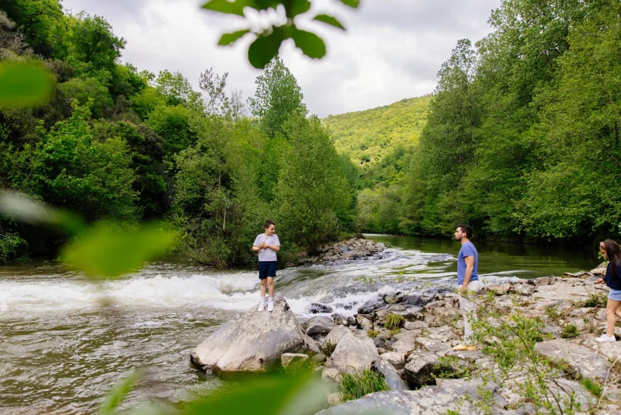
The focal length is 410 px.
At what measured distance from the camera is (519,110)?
84.5 ft

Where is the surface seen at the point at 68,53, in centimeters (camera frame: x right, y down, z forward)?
(-98, -62, 163)

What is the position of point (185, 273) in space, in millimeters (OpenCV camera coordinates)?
(-4946, 2599, 16109)

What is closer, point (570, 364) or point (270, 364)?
point (570, 364)

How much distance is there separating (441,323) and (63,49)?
8.47 metres

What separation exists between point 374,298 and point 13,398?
8.72 metres

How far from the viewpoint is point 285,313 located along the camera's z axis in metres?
7.60

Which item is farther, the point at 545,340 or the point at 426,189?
the point at 426,189

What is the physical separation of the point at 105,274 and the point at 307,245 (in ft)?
70.1

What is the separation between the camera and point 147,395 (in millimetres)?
688

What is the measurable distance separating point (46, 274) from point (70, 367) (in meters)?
8.60

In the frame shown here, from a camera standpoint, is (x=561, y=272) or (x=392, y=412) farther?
(x=561, y=272)

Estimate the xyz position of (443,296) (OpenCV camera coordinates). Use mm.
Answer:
(3559, 2386, 11077)

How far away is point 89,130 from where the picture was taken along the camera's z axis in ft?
6.56

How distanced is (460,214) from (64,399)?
33.6 meters

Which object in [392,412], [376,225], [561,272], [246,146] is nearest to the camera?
[392,412]

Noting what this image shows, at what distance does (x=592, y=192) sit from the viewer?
1737 centimetres

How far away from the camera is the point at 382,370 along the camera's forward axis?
537 centimetres

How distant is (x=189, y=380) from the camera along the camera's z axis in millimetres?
6143

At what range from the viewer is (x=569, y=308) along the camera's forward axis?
301 inches

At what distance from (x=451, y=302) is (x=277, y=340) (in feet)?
17.3

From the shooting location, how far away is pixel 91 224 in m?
0.57

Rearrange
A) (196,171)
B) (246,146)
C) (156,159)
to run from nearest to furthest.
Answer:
(156,159) → (196,171) → (246,146)
